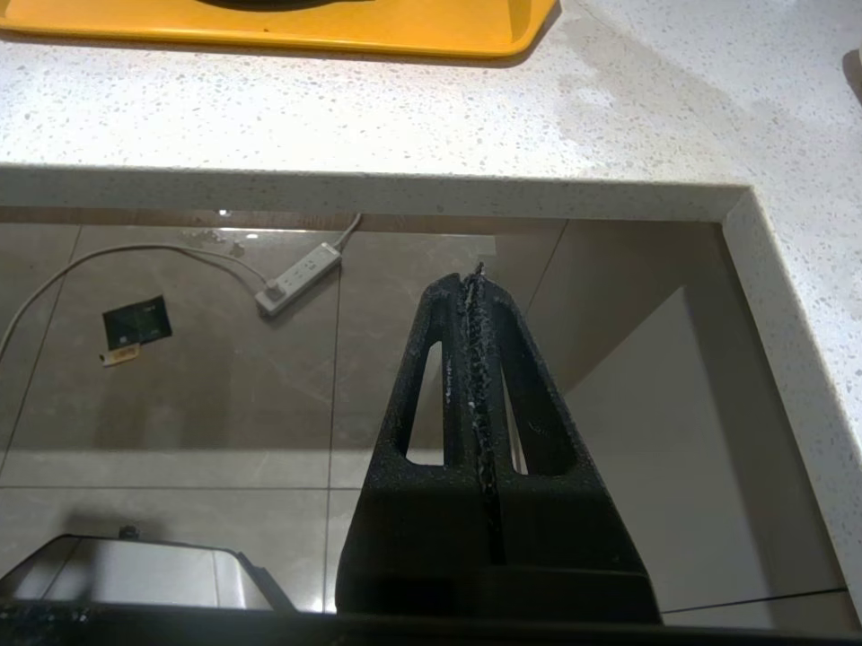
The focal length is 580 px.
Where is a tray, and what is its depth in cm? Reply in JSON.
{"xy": [436, 28], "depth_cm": 41.7}
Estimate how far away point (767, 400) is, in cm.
38.1
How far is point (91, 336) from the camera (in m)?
1.205
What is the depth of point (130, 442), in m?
1.096
